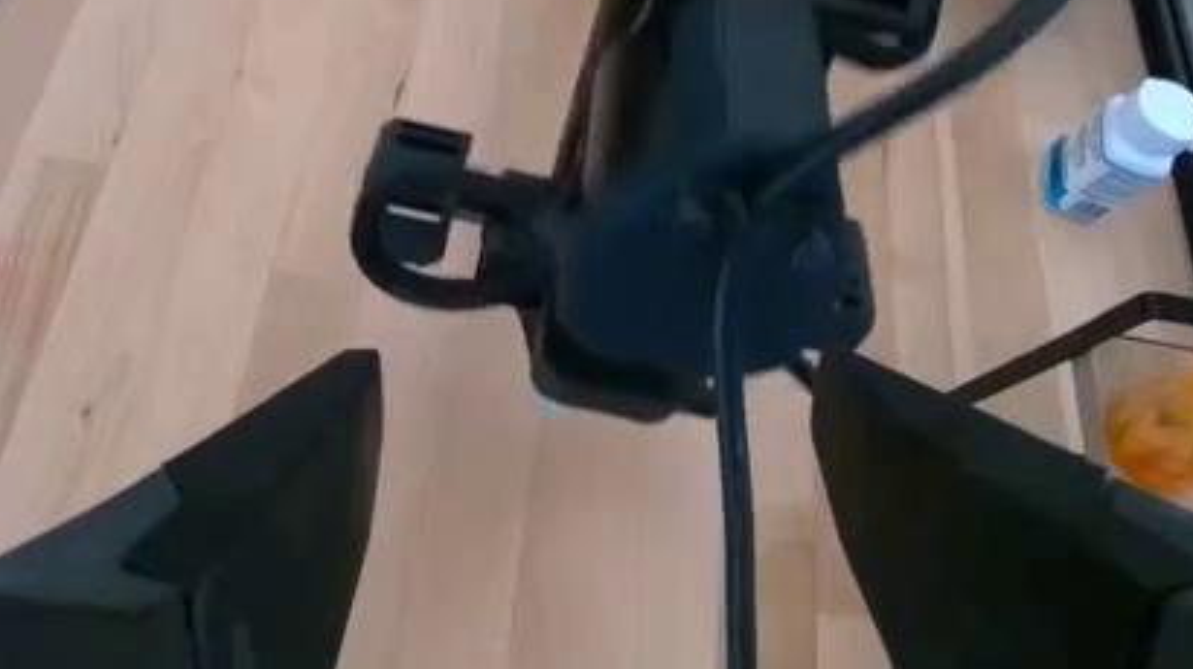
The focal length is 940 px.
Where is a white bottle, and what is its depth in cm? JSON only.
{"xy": [1112, 155], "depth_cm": 51.4}
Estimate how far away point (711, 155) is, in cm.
18.3
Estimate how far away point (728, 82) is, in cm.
18.6
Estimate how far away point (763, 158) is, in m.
0.182
